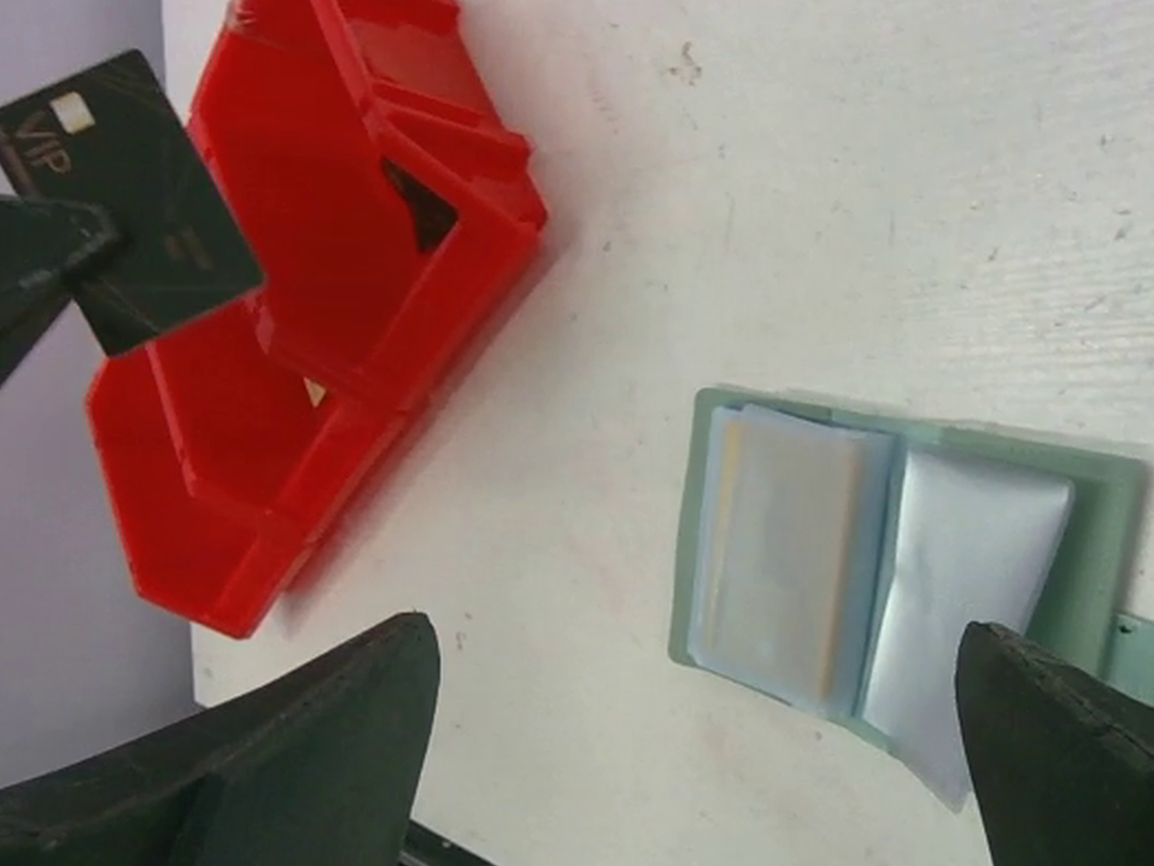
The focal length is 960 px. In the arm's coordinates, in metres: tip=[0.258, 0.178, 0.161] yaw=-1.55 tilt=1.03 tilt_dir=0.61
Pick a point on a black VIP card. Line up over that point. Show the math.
Black VIP card: at (86, 142)
Where the gripper would land: (1084, 548)
Gap right in the picture ≈ -0.247 m
Gap up in the picture ≈ 0.123 m
Picture right, in the arm's axes = (cos(yaw), sin(yaw)) = (cos(-1.55), sin(-1.55)) = (0.021, -1.000)
Picture up, in the arm's axes = (-sin(yaw), cos(yaw)) = (1.000, 0.021)
Move = gap right × picture right + gap up × picture up = -0.247 × (0.021, -1.000) + 0.123 × (1.000, 0.021) = (0.118, 0.250) m
Goal = tip + move = (0.258, 0.178) + (0.118, 0.250) = (0.376, 0.428) m
Length of the move = √(0.118² + 0.250²) = 0.276 m
Already lined up (within 0.02 m)? 0.276 ≥ 0.02, so no
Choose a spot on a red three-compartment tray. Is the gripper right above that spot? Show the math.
Red three-compartment tray: at (340, 336)
Where the gripper would land: (1084, 548)
Gap right in the picture ≈ -0.319 m
Gap up in the picture ≈ 0.078 m
Picture right, in the arm's axes = (cos(yaw), sin(yaw)) = (cos(-1.55), sin(-1.55)) = (0.021, -1.000)
Picture up, in the arm's axes = (-sin(yaw), cos(yaw)) = (1.000, 0.021)
Move = gap right × picture right + gap up × picture up = -0.319 × (0.021, -1.000) + 0.078 × (1.000, 0.021) = (0.071, 0.321) m
Goal = tip + move = (0.258, 0.178) + (0.071, 0.321) = (0.329, 0.499) m
Length of the move = √(0.071² + 0.321²) = 0.329 m
Lined up (within 0.02 m)? 0.329 ≥ 0.02, so no
